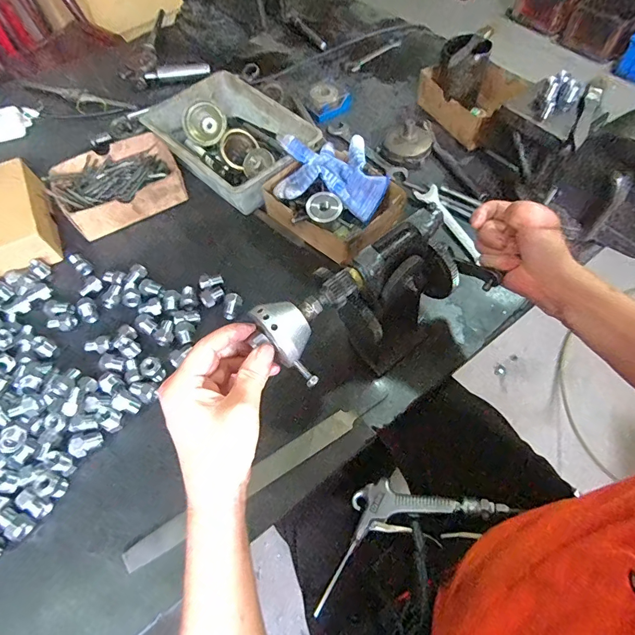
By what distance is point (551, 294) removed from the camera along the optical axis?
0.391 m

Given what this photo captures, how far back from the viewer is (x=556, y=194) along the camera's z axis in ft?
1.823

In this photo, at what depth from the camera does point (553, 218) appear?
37.1 centimetres

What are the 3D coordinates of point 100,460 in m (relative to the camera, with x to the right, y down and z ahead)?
(-0.229, 0.151, 0.426)

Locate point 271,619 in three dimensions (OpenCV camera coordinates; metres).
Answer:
(-0.096, 0.633, 0.846)

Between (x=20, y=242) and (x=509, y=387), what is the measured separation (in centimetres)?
109.3

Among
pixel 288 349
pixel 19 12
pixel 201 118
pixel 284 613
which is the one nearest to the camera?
pixel 288 349

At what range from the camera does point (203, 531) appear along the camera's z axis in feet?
0.860

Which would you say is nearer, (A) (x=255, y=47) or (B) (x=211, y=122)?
(B) (x=211, y=122)

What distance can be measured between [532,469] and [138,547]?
0.457 meters

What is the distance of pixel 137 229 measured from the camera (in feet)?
1.987

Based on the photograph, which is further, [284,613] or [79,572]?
[284,613]

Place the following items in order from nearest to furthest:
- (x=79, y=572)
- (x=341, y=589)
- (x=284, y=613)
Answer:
(x=79, y=572), (x=341, y=589), (x=284, y=613)

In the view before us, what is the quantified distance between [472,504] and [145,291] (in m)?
0.482

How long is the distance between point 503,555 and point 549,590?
0.100m

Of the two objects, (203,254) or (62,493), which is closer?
(62,493)

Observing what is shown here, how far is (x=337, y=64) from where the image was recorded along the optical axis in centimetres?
81.6

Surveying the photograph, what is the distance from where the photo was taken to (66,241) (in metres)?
0.590

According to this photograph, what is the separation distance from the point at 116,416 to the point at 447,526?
0.396 metres

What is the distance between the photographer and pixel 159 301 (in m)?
0.514

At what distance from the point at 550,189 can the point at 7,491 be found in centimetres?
73.8

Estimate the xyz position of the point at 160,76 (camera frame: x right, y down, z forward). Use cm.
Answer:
(-30.1, -46.3, 77.4)

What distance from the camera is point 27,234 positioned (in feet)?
1.726
